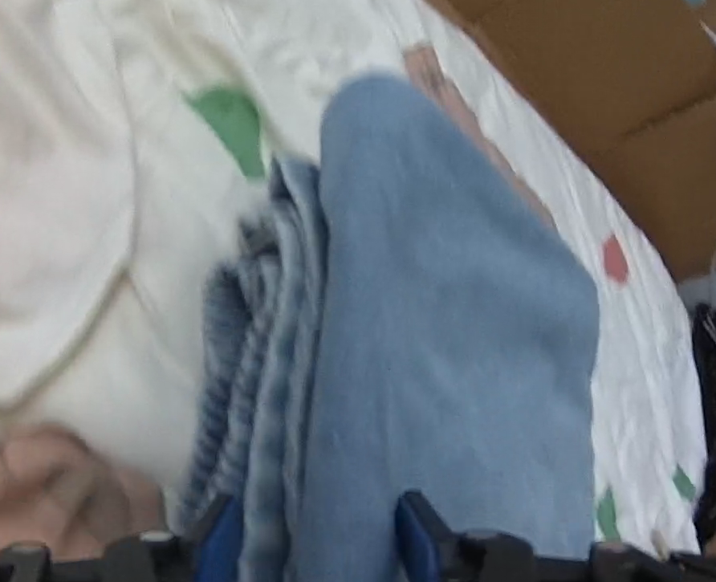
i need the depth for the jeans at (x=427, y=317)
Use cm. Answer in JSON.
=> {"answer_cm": 20.2}
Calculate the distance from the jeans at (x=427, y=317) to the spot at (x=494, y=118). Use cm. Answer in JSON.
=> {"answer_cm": 33.2}
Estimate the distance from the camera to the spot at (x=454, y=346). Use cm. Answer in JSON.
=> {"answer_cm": 21.1}
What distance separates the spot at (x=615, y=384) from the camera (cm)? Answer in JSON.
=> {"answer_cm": 48.8}
